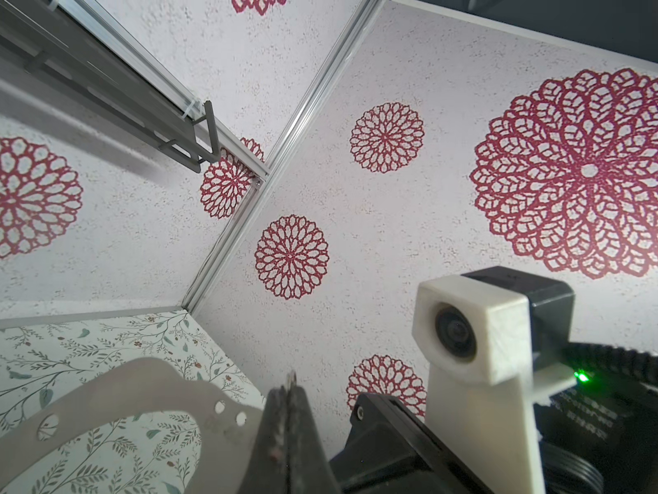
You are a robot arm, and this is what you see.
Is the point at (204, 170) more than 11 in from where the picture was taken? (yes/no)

Yes.

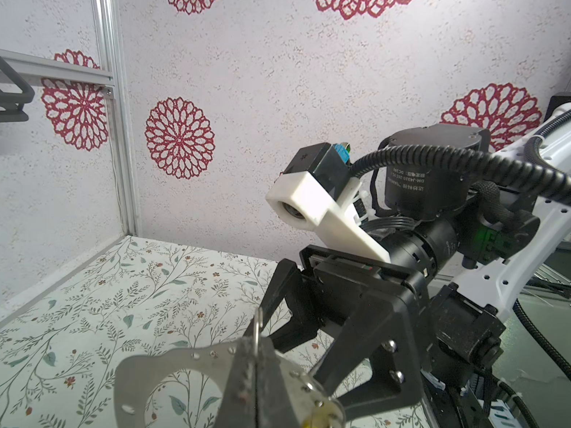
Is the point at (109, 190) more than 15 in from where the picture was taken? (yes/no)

Yes.

